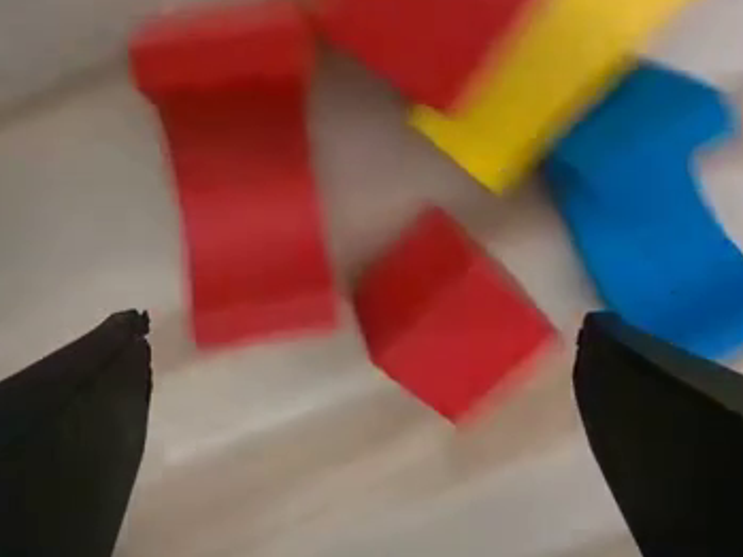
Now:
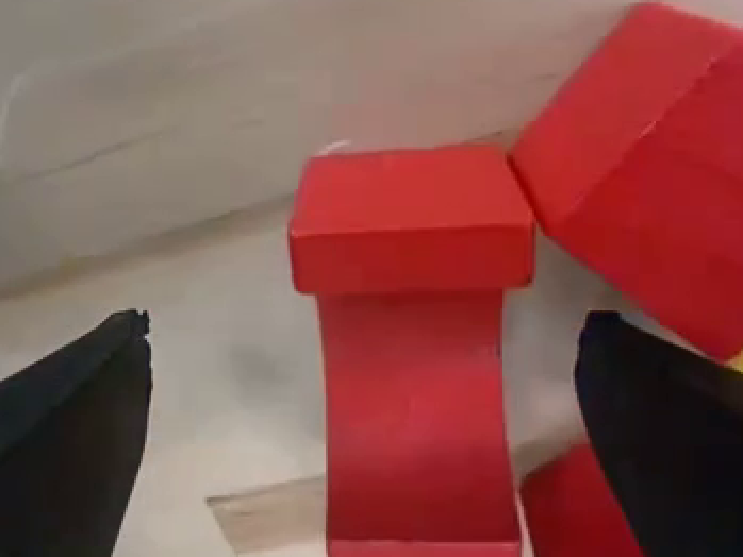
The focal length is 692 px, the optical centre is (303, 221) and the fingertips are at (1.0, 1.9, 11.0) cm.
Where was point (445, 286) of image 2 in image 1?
[248, 76]
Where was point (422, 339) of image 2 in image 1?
[241, 136]
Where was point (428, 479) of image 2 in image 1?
[260, 250]
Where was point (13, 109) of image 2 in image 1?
out of view
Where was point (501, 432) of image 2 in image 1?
[313, 201]
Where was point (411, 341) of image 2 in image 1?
[233, 139]
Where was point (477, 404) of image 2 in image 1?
[293, 181]
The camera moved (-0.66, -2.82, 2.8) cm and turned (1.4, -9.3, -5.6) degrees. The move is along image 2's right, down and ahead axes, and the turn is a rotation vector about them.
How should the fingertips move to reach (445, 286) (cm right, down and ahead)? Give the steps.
Same point in image 1: (248, 76)
Lens distortion: small
Corrected for the turn = (248, 76) rotated by (-1.4, 9.3, 5.6) degrees = (374, 94)
Parallax in y = 94 − 286 = -192 px
Pixels from centre = 94 − 221 = -127 px
Depth = (focal length × move down − pixels from centre × move ahead) / parallax = (692 × (-2.82) − (-127) × 2.8) / (-192) = (-1951.44 − (-355.6)) / (-192) = -1595.84 / (-192) = 8.3 cm
Right of the camera = (x − centre x) × depth / focal length = (445 − 303) × 8.3 / 692 = 1.7 cm
Down from the camera = (y − centre y) × depth / focal length = (286 − 221) × 8.3 / 692 = 0.8 cm
From the fingertips = (right, down, depth) − fingertips = (1.7, 0.8, 8.3) − (1.0, 1.9, 11.0) = (0.7, -1.1, -2.7) cm
Between the fingers? no
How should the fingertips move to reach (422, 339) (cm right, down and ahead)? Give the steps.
Same point in image 1: (241, 136)
Lens distortion: small
Corrected for the turn = (241, 136) rotated by (-1.4, 9.3, 5.6) degrees = (361, 153)
Parallax in y = 153 − 339 = -186 px
Pixels from centre = 153 − 221 = -68 px
Depth = (focal length × move down − pixels from centre × move ahead) / parallax = (692 × (-2.82) − (-68) × 2.8) / (-186) = (-1951.44 − (-190.4)) / (-186) = -1761.04 / (-186) = 9.5 cm
Right of the camera = (x − centre x) × depth / focal length = (422 − 303) × 9.5 / 692 = 1.6 cm
Down from the camera = (y − centre y) × depth / focal length = (339 − 221) × 9.5 / 692 = 1.6 cm
From the fingertips = (right, down, depth) − fingertips = (1.6, 1.6, 9.5) − (1.0, 1.9, 11.0) = (0.6, -0.3, -1.5) cm
Between the fingers? yes
